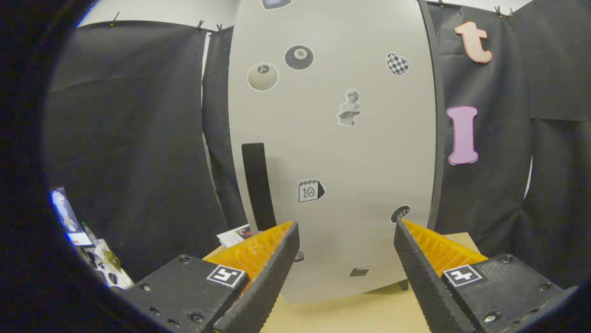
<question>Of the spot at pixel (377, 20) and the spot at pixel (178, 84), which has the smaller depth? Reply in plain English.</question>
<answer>The spot at pixel (377, 20) is the nearer one.</answer>
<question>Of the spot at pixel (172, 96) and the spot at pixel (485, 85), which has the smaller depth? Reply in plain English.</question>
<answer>The spot at pixel (485, 85) is the nearer one.</answer>
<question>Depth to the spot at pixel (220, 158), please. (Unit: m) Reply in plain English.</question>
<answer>About 1.173 m from the camera.</answer>
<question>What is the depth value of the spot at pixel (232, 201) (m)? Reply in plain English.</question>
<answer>1.218 m.</answer>
